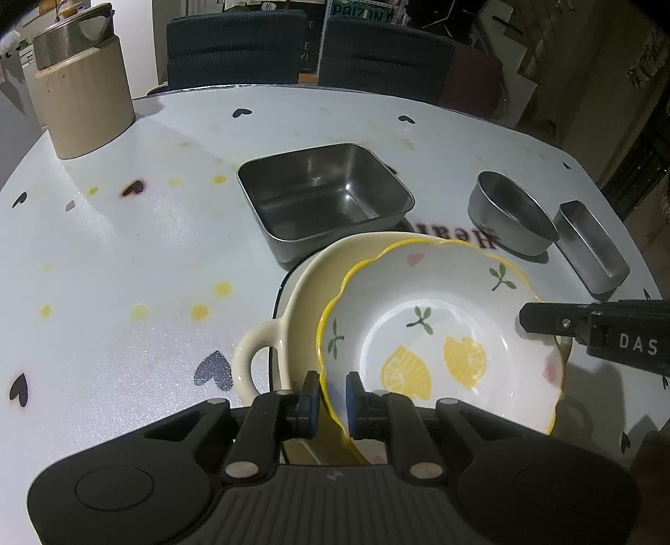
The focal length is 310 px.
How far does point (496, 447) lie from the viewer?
6.3cm

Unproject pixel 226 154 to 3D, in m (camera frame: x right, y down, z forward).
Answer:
(-0.129, -0.179, 0.324)

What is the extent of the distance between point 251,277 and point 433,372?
0.157 meters

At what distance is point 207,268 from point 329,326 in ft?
0.446

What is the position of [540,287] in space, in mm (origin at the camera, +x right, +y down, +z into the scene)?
(237, -21, 306)

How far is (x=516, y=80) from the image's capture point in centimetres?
155.8

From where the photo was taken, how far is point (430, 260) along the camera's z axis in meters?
0.193

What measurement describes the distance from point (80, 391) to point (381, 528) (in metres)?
0.243

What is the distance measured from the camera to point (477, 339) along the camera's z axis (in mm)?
200

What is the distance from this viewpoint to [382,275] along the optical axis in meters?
0.187

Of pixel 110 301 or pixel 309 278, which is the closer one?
pixel 309 278

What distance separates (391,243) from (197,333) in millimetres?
154

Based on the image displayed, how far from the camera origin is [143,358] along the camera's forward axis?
0.655ft

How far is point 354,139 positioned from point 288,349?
0.334 metres

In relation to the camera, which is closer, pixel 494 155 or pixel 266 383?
pixel 266 383

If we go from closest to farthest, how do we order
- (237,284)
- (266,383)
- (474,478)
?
(474,478)
(266,383)
(237,284)

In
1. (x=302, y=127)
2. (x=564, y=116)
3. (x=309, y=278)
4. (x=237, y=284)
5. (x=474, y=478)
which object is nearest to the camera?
(x=474, y=478)

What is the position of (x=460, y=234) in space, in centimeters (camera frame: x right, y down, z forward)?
(13.7, -7.8, 31.9)

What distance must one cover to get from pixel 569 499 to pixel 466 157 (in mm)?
485

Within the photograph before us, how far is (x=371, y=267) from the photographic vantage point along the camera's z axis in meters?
0.183

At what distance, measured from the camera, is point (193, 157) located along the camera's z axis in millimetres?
315

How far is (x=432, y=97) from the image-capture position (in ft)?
2.622
